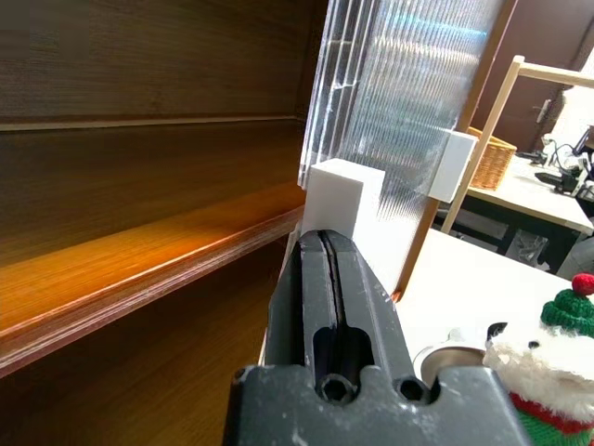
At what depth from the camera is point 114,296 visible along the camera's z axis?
142mm

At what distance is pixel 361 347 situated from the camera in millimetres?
69

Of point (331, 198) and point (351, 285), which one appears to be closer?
point (351, 285)

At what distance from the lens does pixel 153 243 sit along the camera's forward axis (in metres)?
0.171

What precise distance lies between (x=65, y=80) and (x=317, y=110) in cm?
28.0

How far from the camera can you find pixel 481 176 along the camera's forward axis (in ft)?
3.407

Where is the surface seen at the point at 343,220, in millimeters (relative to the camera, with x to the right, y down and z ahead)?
(13, -1, 106)

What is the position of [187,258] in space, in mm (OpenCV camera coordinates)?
(-50, 15, 166)

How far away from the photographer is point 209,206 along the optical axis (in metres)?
0.216

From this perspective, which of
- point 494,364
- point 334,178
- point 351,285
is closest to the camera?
point 351,285

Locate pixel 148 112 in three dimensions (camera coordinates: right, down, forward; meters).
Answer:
(-0.143, -0.108, 0.352)

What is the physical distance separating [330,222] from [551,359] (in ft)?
0.650

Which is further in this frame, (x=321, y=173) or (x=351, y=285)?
(x=321, y=173)

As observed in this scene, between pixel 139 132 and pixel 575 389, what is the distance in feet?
1.219

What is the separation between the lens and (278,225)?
8.31 inches

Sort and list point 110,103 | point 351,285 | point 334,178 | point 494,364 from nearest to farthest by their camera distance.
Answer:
point 351,285 < point 334,178 < point 494,364 < point 110,103

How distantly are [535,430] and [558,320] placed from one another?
6.9 cm

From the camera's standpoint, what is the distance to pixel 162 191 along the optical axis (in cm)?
23.0

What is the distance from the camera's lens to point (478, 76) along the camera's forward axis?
289 mm

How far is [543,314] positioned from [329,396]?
239 mm

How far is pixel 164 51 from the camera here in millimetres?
339

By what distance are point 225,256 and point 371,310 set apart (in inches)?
4.88

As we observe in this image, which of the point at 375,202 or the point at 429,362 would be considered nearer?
the point at 375,202
